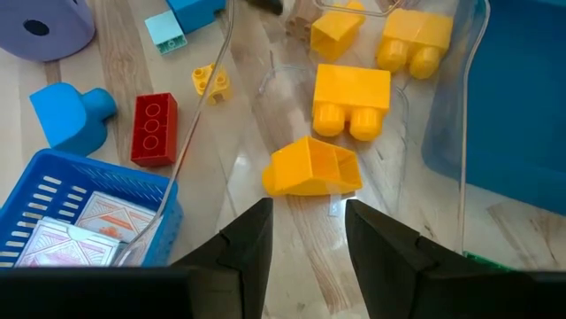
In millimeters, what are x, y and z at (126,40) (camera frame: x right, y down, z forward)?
(-176, -137, 321)

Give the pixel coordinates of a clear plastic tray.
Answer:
(461, 133)

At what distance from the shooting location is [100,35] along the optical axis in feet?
1.067

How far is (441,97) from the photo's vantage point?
265 millimetres

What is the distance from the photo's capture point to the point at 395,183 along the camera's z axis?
252 mm

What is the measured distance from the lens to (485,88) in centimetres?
28.5

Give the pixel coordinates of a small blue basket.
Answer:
(80,221)

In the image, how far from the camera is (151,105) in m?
0.264

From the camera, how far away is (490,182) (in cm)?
23.2

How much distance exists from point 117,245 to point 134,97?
0.531ft

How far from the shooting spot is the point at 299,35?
11.92 inches

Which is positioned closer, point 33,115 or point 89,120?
point 89,120

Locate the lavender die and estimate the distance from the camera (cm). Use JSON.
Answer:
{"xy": [44, 26], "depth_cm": 27.7}

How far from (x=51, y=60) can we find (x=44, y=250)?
0.753ft

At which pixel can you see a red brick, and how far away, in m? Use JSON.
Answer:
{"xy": [156, 128], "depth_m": 0.255}

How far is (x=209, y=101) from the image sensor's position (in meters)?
0.287

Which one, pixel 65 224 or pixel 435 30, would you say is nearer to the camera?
pixel 65 224

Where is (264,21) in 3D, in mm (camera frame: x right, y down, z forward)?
(-21, -159, 323)

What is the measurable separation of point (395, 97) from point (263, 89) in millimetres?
131

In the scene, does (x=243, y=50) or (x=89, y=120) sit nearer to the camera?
(x=89, y=120)

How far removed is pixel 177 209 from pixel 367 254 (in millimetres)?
175
